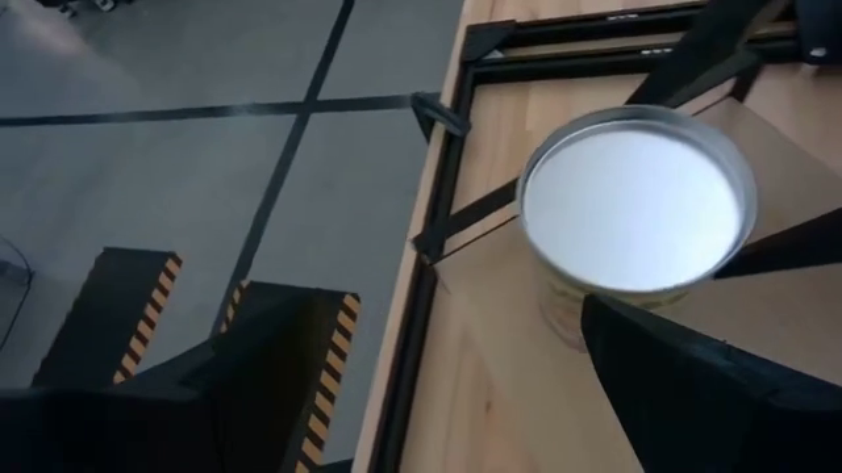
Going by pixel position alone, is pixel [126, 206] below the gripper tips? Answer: no
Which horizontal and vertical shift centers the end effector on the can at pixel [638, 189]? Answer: right: 2 in, up: 1 in
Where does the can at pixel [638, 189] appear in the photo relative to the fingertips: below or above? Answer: above
